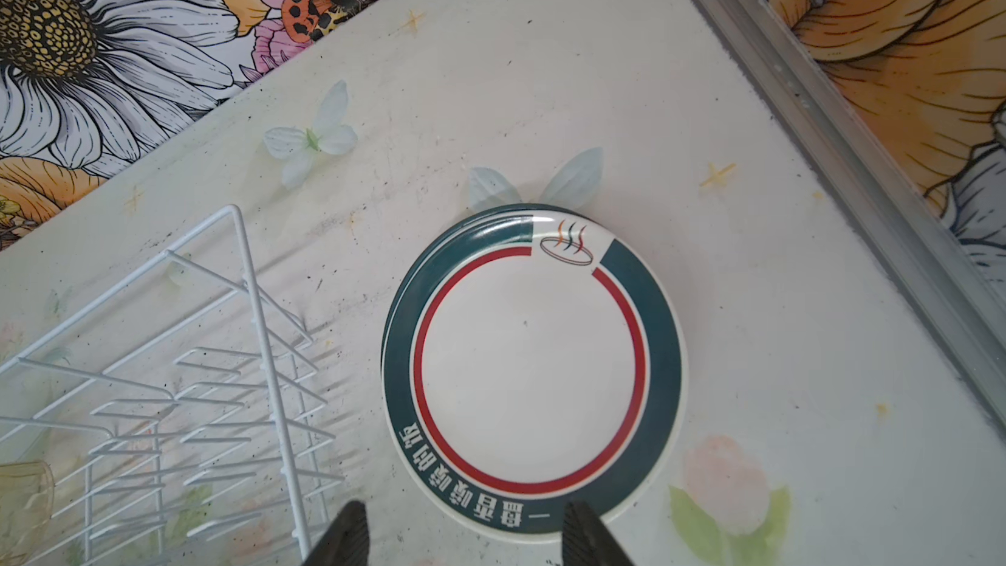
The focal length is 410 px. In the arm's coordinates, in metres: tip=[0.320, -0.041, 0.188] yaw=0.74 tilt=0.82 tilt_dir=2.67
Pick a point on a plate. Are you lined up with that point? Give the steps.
Plate: pixel (534, 357)
Where the gripper would land, going straight down: (554, 462)
Gap right in the picture ≈ -0.010 m
Gap up in the picture ≈ 0.056 m
Picture right, in the arm's axes = (cos(yaw), sin(yaw)) = (cos(0.74), sin(0.74)) = (0.738, 0.674)
Picture up, in the arm's axes = (-sin(yaw), cos(yaw)) = (-0.674, 0.738)
Move = gap right · picture right + gap up · picture up = -0.010 · (0.738, 0.674) + 0.056 · (-0.674, 0.738) = (-0.045, 0.035) m
Target = tip + move = (0.320, -0.041) + (-0.045, 0.035) = (0.275, -0.006) m
Length of the move = √((-0.045)² + 0.035²) = 0.057 m
Lined up (within 0.02 m)? 0.057 ≥ 0.02, so no
